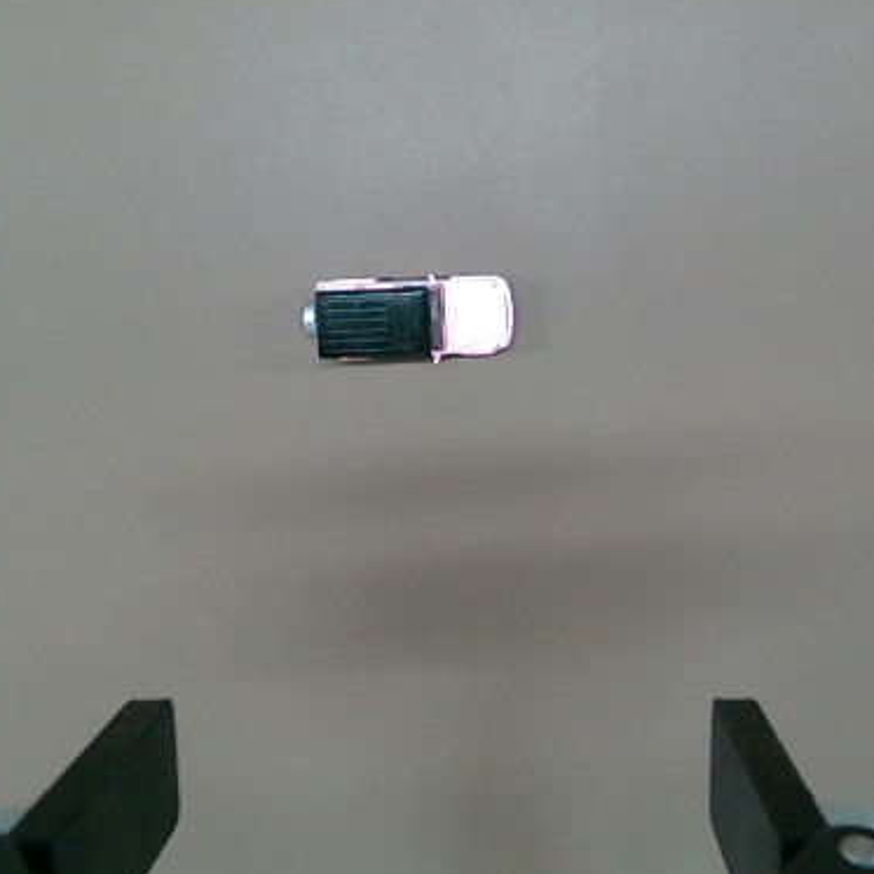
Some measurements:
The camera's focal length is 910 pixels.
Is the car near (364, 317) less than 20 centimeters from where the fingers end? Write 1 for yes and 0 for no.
0
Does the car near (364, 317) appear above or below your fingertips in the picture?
above
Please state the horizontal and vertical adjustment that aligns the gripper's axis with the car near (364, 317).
left: 7.7 centimeters and up: 6.2 centimeters
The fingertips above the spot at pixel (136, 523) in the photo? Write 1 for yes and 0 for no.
0
